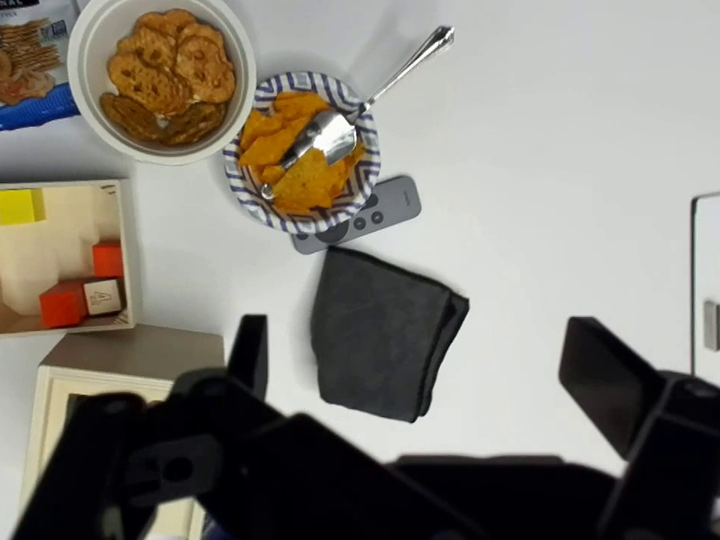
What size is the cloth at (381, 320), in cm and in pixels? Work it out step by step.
Actual span ~ 15.6 cm
Endpoints: (348, 408), (402, 267)
Span in pixels = sqrt((402 - 348)**2 + (408 - 267)**2) = 151 px
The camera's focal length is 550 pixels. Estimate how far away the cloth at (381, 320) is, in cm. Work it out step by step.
Distance = focal length * actual span / span in pixels = 550 * 15.6 / 151 = 56.8 cm
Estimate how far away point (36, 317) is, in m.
0.53
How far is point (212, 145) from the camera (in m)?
0.48
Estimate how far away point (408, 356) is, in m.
0.58
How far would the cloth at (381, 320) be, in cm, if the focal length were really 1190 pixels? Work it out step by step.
Distance = focal length * actual span / span in pixels = 1190 * 15.6 / 151 = 122.9 cm
